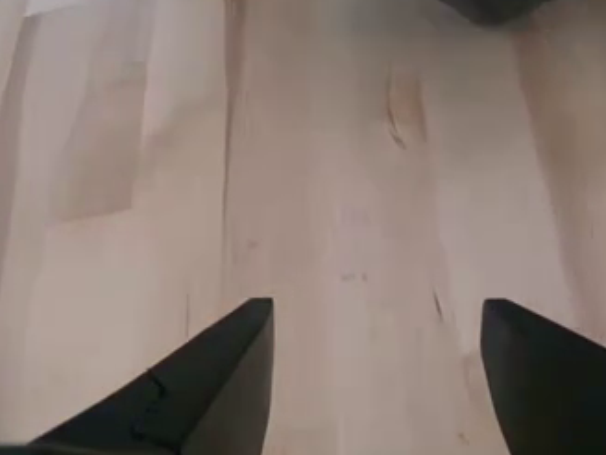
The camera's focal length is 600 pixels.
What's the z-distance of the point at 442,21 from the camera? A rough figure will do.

11 inches

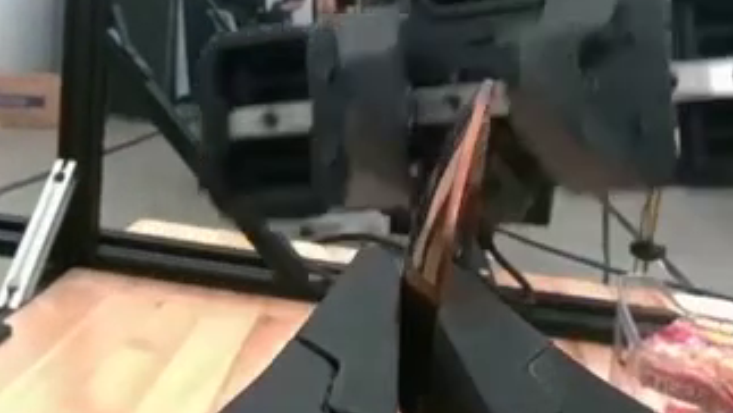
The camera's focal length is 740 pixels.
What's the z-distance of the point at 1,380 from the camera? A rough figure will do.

18 inches

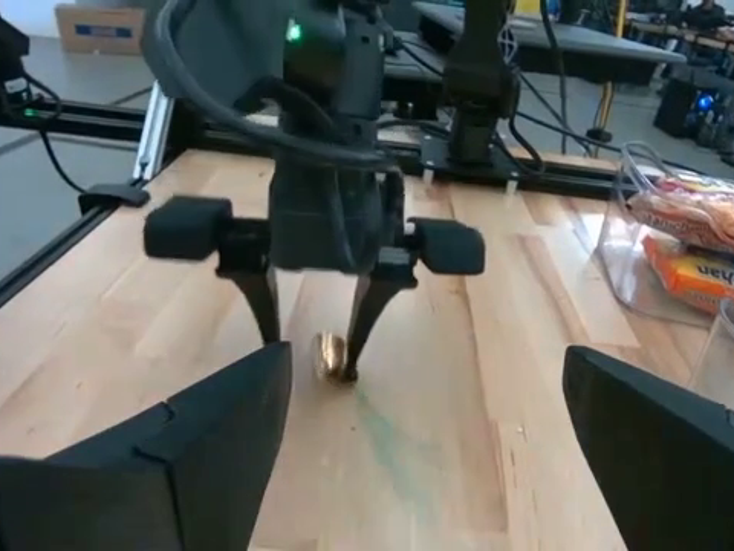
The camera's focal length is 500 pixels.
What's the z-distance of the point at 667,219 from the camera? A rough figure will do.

15 inches

